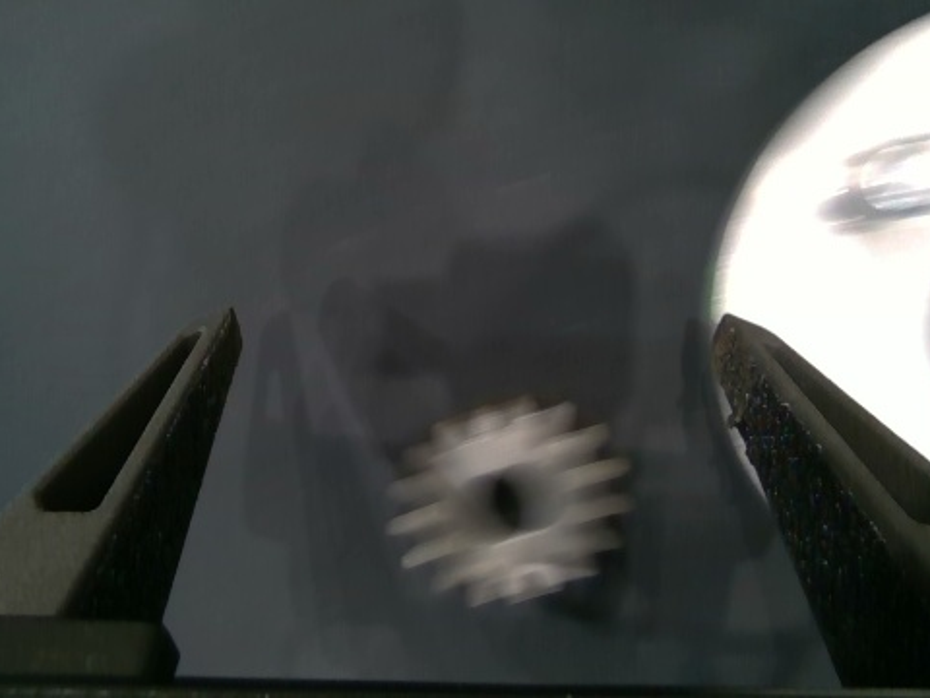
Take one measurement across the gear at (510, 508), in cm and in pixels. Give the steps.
True size ~ 4.7 cm
Opposite edges: (486, 410), (533, 596)
Apparent size = sqrt((533 - 486)**2 + (596 - 410)**2) = 192 px
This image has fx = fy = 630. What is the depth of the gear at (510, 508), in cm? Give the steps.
Depth = focal length * true size / apparent size = 630 * 4.7 / 192 = 15.4 cm
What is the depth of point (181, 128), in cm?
15.1
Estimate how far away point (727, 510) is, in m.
0.149
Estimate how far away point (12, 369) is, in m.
0.162
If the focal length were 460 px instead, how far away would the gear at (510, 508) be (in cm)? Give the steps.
Depth = focal length * true size / apparent size = 460 * 4.7 / 192 = 11.3 cm
